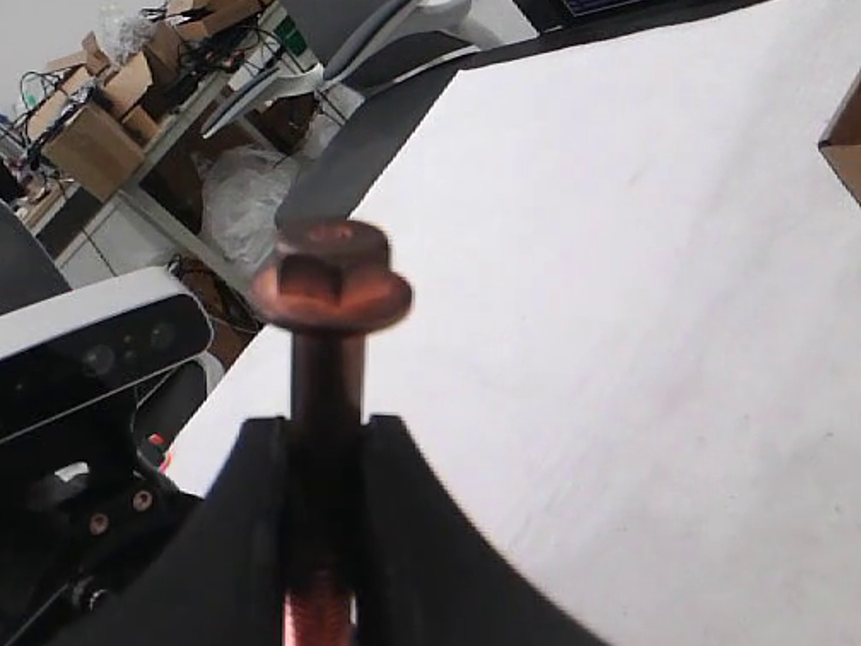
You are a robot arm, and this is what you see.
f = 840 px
(1) Would a person carrying the copper bolt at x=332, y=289 over to the box at x=93, y=147 have to move it toward the right or the left side of the photo?
1. right
2. left
Solution: 2
(2) Is the box at x=93, y=147 too wide to fit between gripper fingers that open to 130 mm?
1. No
2. Yes
Solution: 2
(3) What depth direction, closer to the camera or farther from it, takes the copper bolt to the box at x=93, y=147?
1. closer
2. farther
Solution: 2
(4) The box at x=93, y=147 remains still. In the picture, must the copper bolt travel down or up to get to it?
1. up
2. down
Solution: 1
